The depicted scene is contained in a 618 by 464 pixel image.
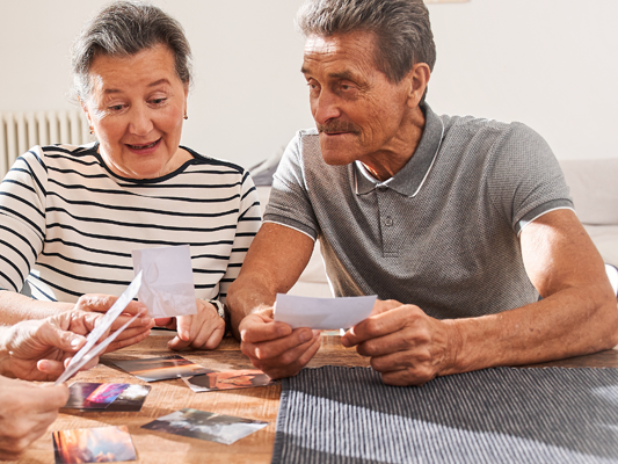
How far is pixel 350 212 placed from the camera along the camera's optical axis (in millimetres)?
1648

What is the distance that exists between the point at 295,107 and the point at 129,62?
3.55 m

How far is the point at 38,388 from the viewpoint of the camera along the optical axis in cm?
88

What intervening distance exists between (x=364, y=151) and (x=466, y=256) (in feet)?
0.81

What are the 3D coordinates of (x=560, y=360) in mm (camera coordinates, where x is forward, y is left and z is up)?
(1179, -307, -155)

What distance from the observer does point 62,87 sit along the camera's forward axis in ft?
17.2

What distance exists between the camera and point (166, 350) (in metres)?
1.31

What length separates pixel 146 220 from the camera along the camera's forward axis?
172 cm

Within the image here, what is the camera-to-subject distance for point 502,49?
15.7 ft

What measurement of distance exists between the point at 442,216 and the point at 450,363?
0.50m

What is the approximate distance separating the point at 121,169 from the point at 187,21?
3.52 meters

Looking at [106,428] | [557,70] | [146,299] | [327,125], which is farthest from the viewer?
[557,70]

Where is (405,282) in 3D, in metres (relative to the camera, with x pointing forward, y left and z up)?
(1.63, -0.16, -0.08)

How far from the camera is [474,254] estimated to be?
1595 millimetres

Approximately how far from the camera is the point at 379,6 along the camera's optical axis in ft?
4.74

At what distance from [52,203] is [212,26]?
3.51m

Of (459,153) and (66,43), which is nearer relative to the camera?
(459,153)

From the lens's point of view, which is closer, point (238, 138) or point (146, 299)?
point (146, 299)

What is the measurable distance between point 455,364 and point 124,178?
815mm

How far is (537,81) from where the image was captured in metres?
4.73

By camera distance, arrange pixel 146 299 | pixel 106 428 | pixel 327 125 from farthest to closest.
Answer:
pixel 327 125
pixel 146 299
pixel 106 428

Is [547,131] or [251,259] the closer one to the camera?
[251,259]

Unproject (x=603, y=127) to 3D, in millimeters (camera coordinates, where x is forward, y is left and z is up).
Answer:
(4581, -1400, 497)
